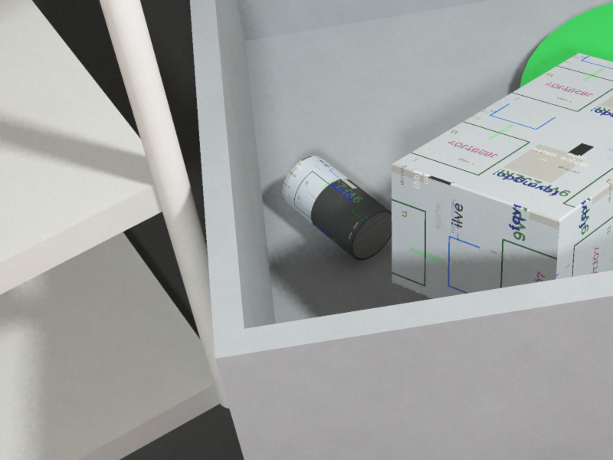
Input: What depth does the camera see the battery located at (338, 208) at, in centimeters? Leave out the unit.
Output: 81
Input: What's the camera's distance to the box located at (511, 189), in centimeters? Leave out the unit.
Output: 66
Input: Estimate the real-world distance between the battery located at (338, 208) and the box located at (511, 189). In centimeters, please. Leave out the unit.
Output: 16
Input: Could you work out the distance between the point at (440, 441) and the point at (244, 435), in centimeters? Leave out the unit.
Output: 9
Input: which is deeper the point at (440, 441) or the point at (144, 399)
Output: point at (144, 399)
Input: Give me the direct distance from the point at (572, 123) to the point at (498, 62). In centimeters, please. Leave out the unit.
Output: 20
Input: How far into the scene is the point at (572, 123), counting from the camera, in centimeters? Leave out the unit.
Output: 72
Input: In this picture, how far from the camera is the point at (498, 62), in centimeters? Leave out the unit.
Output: 91
